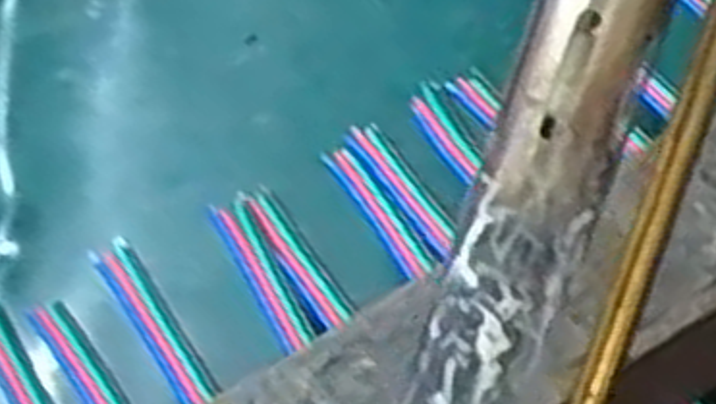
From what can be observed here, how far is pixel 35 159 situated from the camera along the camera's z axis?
300mm

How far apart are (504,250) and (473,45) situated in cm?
17.3

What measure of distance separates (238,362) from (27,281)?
1.70 inches

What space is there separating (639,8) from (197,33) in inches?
7.40

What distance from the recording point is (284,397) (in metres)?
0.20

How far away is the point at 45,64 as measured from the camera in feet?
1.06

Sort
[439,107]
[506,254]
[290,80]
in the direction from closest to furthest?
[506,254] → [439,107] → [290,80]

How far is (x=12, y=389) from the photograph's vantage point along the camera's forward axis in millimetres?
250

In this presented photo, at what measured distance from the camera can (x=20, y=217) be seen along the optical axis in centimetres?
28.8

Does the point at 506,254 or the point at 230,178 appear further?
the point at 230,178

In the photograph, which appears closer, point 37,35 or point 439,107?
point 439,107

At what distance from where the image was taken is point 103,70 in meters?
0.32

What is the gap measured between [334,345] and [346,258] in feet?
0.21

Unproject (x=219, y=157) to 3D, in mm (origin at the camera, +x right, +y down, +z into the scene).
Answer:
(-27, -9, 296)

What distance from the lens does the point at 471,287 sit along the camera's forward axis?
14.6 cm

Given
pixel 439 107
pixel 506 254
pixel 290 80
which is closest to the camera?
pixel 506 254

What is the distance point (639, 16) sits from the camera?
0.476 feet

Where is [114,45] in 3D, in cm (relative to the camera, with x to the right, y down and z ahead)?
(-5.2, -3.3, 32.4)

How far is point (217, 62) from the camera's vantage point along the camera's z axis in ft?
1.04

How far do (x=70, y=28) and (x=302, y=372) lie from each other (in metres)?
0.15

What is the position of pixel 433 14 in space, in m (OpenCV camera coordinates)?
(0.015, -0.038, 0.312)

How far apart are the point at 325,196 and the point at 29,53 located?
3.27 inches

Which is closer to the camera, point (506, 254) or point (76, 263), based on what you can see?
point (506, 254)
